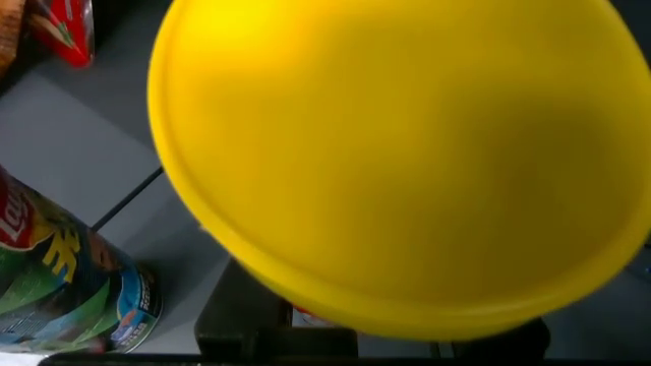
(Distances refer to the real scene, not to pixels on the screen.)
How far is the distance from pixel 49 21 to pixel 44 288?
0.319 m

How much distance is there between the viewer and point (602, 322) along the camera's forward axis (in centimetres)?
27.4

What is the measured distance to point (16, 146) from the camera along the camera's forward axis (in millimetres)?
305

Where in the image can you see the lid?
(408,153)

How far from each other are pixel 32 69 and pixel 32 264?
34.8cm

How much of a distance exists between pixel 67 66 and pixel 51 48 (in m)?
0.021

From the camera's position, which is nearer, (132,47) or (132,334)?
(132,334)

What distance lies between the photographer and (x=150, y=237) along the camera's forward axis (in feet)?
0.874

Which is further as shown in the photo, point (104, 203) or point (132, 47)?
point (132, 47)

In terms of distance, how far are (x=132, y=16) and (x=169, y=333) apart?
1.240 feet

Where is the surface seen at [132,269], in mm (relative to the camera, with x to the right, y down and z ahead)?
(-114, 52, 199)

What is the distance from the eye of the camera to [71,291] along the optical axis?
0.140 m

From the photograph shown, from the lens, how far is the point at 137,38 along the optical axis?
39.0 cm

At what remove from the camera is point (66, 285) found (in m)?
0.137

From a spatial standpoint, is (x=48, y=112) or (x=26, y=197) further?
(x=48, y=112)

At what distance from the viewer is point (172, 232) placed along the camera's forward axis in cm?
26.8

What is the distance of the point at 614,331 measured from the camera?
0.271 m

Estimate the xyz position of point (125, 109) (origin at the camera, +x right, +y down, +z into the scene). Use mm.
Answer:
(-201, -77, 338)
